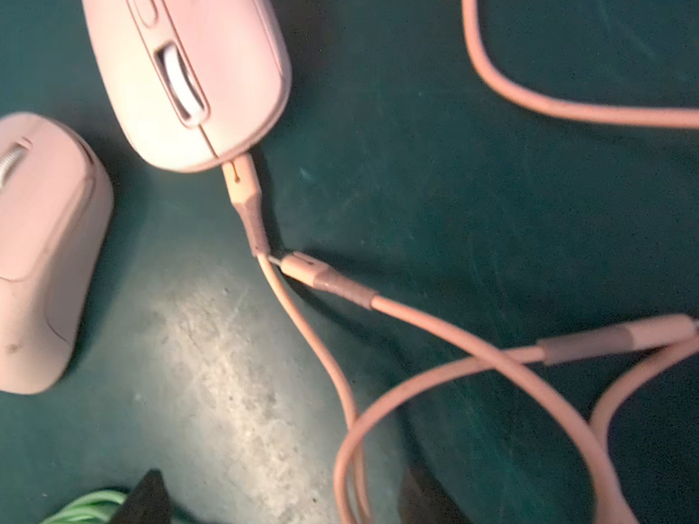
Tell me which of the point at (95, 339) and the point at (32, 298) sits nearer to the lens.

The point at (32, 298)

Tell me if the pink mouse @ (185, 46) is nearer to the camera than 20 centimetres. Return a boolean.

True

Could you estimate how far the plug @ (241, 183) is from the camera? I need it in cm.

13.0 centimetres

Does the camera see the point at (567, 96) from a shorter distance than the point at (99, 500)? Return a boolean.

True

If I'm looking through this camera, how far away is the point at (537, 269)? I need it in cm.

12.2 centimetres

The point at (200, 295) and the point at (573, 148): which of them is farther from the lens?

The point at (200, 295)

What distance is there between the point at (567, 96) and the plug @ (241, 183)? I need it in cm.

9.4 centimetres

